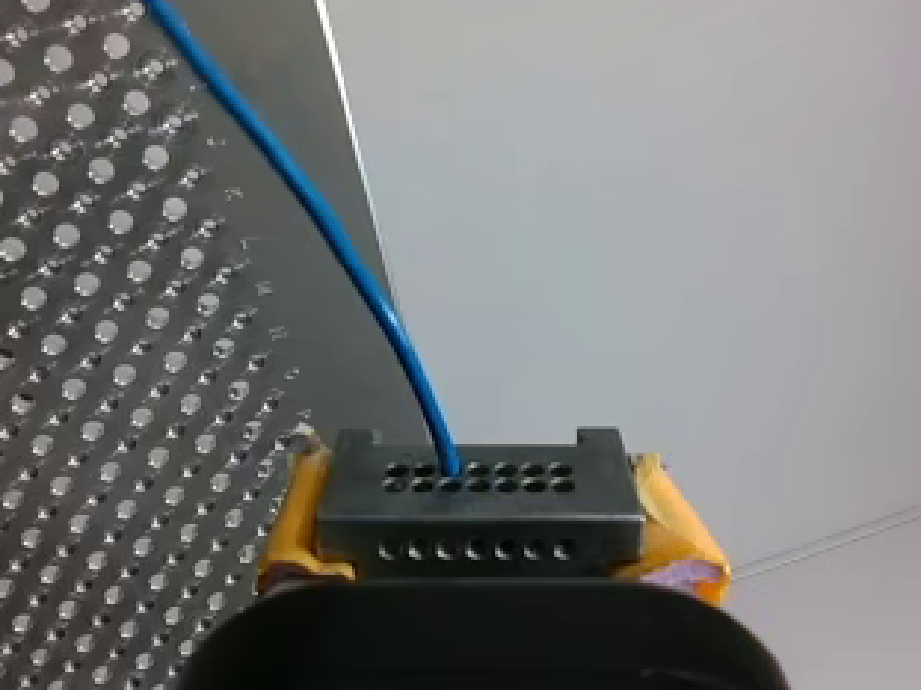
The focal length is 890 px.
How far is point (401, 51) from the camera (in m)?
0.94
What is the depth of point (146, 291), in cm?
34.8
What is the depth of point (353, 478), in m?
0.12
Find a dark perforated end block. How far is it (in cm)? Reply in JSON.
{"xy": [478, 498], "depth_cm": 11.3}
